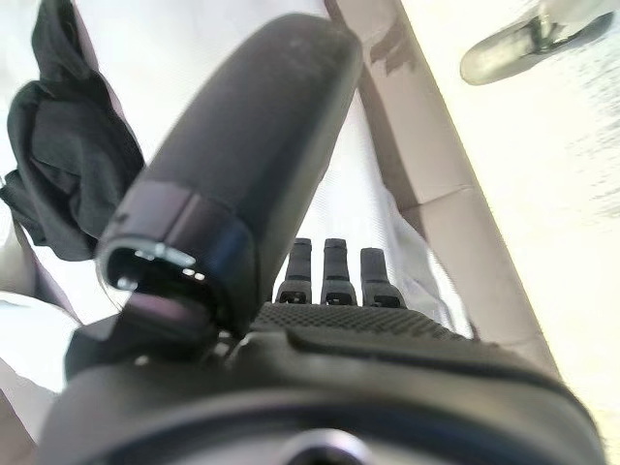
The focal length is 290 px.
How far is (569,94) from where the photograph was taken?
43.0cm

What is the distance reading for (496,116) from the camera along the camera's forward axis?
51.4cm

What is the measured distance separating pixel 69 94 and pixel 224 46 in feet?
0.612

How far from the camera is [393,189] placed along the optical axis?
428 mm

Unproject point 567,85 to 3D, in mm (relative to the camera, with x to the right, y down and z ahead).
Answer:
(416, -215, 428)

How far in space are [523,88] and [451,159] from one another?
0.205 meters

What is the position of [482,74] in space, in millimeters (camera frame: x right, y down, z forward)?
(329, -262, 490)

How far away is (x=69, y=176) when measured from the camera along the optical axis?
349mm

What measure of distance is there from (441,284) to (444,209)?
4.35 inches

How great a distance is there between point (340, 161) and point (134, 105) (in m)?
0.255

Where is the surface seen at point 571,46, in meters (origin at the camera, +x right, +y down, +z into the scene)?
(0.408, -0.265, 0.411)

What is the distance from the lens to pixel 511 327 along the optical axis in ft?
1.467

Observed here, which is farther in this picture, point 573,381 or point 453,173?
point 573,381

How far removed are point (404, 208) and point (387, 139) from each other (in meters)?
0.104

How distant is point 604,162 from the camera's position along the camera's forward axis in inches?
17.02

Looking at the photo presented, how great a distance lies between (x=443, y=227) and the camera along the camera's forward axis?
1.407 ft

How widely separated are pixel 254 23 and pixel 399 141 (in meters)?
0.239

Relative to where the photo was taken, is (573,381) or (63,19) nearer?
(63,19)

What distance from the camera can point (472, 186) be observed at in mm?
411

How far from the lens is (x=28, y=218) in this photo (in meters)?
0.402

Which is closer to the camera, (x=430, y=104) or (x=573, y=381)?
(x=430, y=104)
